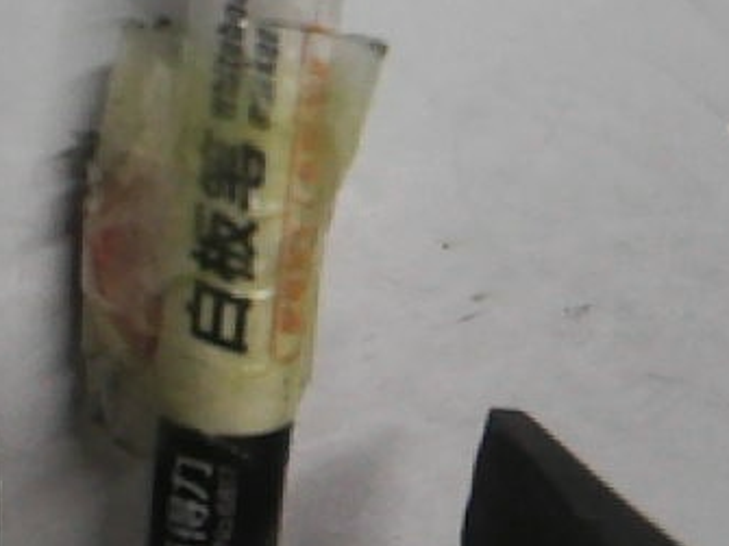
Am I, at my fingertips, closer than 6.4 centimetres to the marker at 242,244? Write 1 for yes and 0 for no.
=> 1
